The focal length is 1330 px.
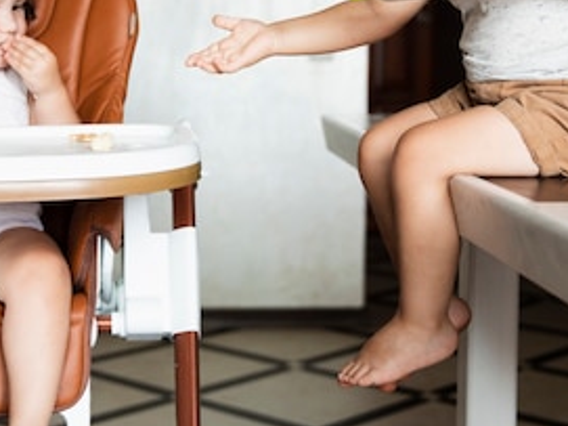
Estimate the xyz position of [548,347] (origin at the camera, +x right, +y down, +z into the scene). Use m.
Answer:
(0.74, 0.38, 3.82)

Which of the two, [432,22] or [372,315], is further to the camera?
[432,22]

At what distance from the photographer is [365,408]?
3.20 meters

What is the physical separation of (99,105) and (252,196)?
207 centimetres

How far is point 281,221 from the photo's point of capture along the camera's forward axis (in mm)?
4015

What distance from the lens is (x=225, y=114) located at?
156 inches

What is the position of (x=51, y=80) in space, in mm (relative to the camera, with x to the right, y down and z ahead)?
(-326, -184, 1838)

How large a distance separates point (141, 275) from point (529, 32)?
0.60 m

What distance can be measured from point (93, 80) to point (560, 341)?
7.50ft

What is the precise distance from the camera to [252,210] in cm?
400

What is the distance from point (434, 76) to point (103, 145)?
628 cm

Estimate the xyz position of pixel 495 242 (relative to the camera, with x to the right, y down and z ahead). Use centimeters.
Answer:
(18, 2, 115)

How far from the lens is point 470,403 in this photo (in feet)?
5.71

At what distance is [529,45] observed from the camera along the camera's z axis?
1440 mm

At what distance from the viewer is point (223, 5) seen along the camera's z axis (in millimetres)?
3911

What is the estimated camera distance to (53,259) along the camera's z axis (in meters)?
1.65

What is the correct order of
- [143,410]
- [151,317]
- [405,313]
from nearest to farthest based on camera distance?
[405,313] → [151,317] → [143,410]

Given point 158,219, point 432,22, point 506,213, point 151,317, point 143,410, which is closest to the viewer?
point 506,213

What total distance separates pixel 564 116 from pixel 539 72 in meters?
0.12

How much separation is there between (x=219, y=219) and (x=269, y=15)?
24.7 inches

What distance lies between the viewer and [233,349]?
378cm

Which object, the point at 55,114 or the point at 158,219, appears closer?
the point at 55,114

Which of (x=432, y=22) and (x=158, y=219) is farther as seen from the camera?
(x=432, y=22)
